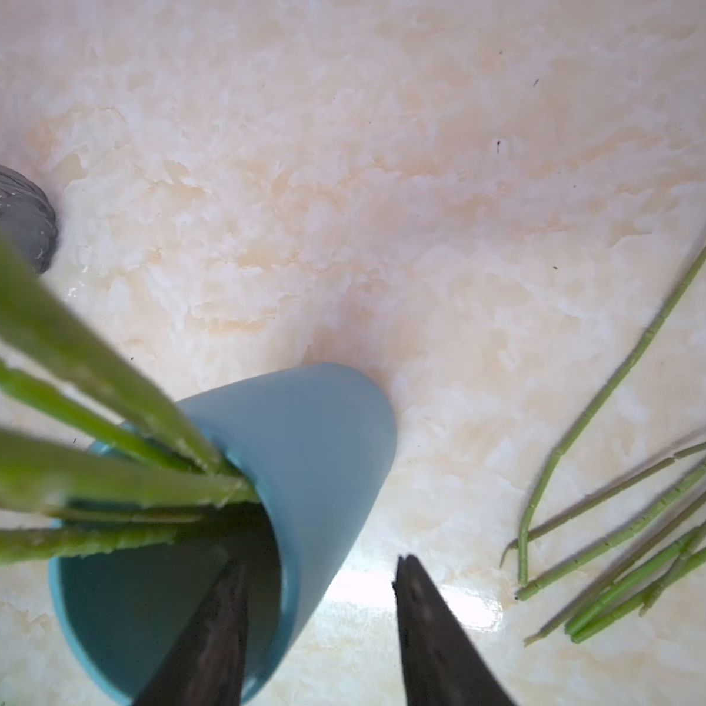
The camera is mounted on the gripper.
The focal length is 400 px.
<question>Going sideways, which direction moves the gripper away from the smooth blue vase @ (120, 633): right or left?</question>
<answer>right</answer>
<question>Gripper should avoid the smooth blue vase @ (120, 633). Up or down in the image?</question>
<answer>up</answer>
